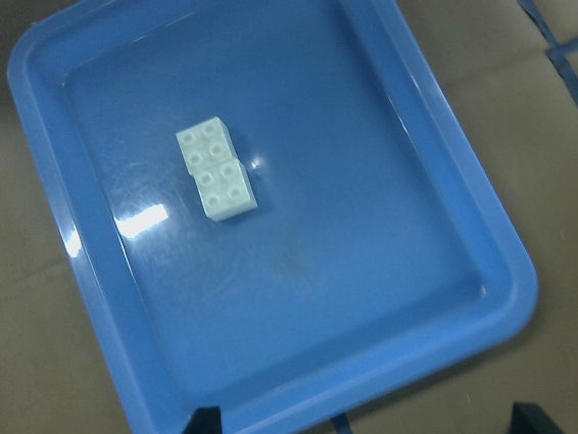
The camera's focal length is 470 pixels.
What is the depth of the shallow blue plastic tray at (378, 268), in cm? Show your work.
True size ≈ 26.5 cm
Edge pixels: (74, 268), (446, 103)
Size in pixels = √((446 − 74)² + (268 − 103)²) = 407 px
Distance = focal length × true size / size in pixels = 470 × 26.5 / 407 = 30.6 cm
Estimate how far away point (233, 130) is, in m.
0.347
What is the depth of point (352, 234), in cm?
32.6
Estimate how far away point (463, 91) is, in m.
0.335
